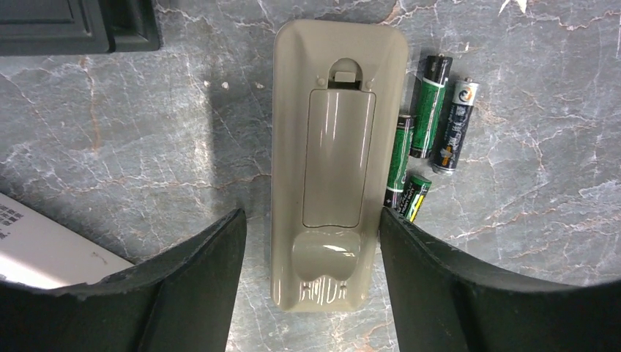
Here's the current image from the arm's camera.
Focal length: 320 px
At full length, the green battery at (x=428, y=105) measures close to four centimetres.
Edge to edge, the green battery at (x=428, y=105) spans one centimetre.
